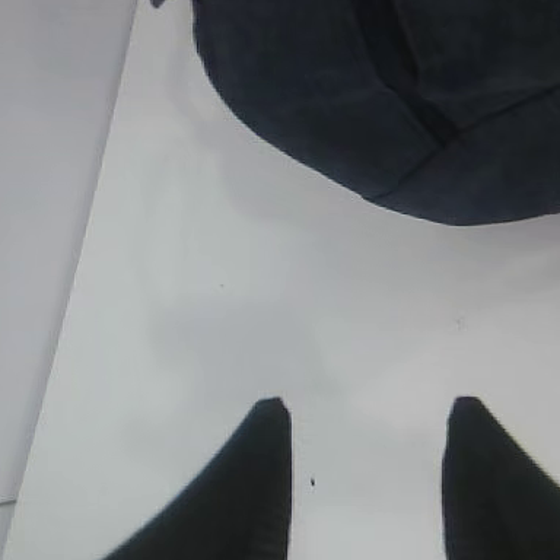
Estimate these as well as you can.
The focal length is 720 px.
Determine if the end effector, advanced 5 in along its pointing direction, would still be short of the bag seen at column 468, row 66. nope
How should I move, left or right, to get my gripper in line with the bag seen at column 468, row 66? Pretty sure it's right.
In the wrist-mounted camera's picture, how far above or below the tool's aim does the bag seen at column 468, row 66 appear? A rough figure will do. Shift 2 in up to line up.
